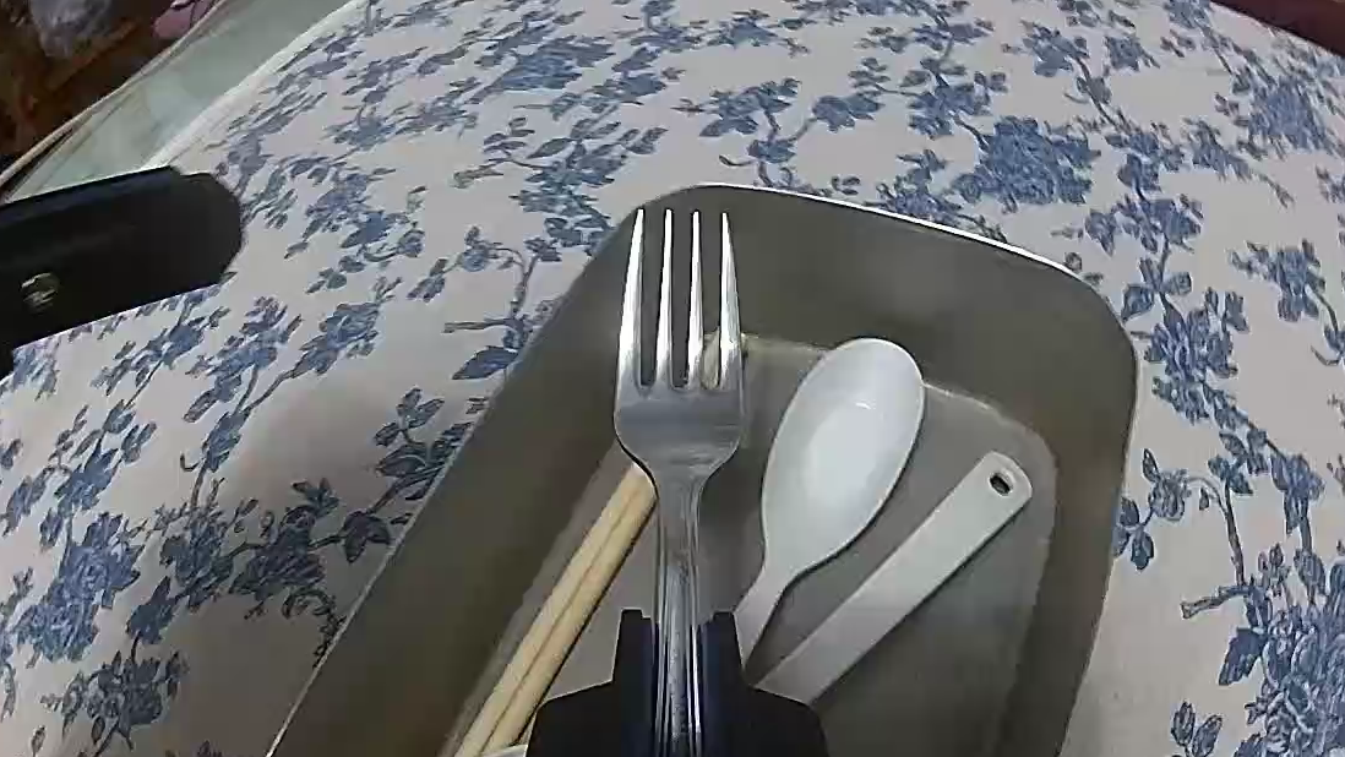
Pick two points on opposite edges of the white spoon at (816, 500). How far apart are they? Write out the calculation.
Physical size ~ 2.8 cm
Opposite edges: (764, 476), (868, 524)
Size in the image = sqrt((868 - 764)**2 + (524 - 476)**2) = 115 px
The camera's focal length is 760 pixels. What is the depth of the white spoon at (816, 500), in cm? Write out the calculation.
Distance = focal length * physical size / size in the image = 760 * 2.8 / 115 = 18.5 cm
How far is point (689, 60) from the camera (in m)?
0.320
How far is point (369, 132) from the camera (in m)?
0.330
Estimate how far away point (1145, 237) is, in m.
0.224
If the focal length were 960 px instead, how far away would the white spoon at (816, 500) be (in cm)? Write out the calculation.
Distance = focal length * physical size / size in the image = 960 * 2.8 / 115 = 23.4 cm
